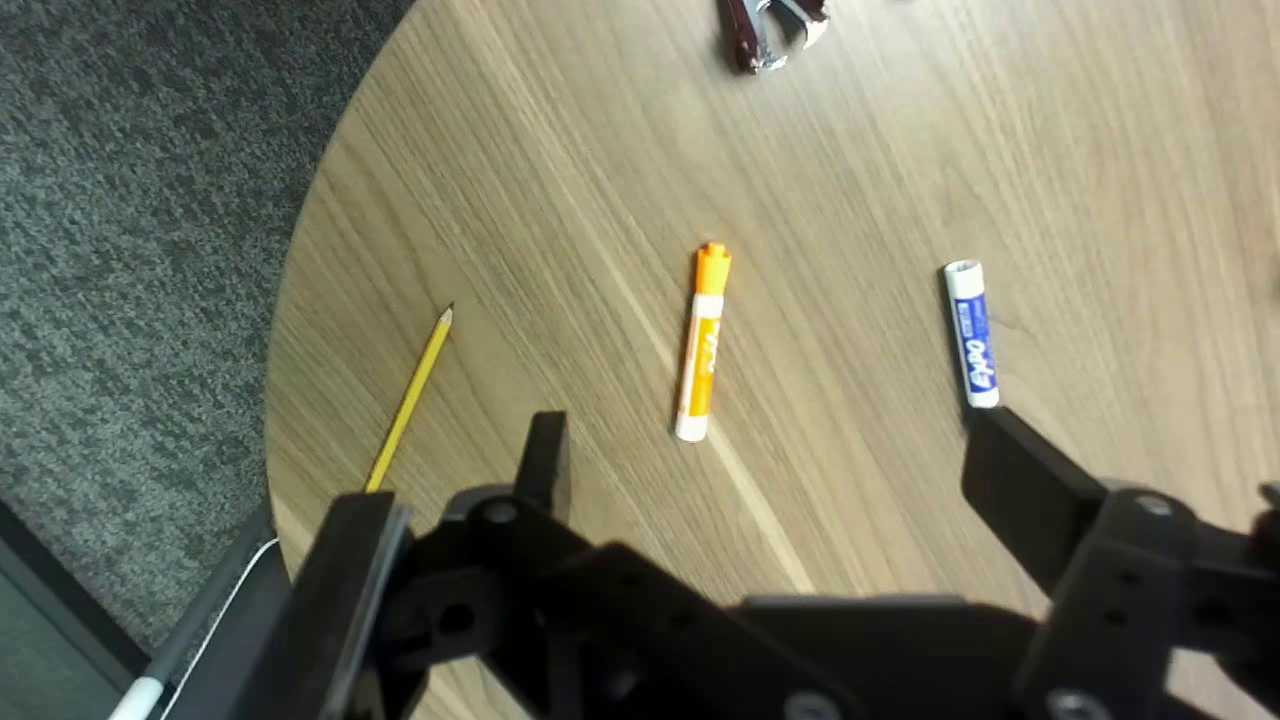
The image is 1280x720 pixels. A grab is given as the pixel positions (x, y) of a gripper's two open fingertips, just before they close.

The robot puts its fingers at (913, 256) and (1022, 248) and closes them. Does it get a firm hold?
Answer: No

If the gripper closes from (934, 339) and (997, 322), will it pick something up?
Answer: Yes

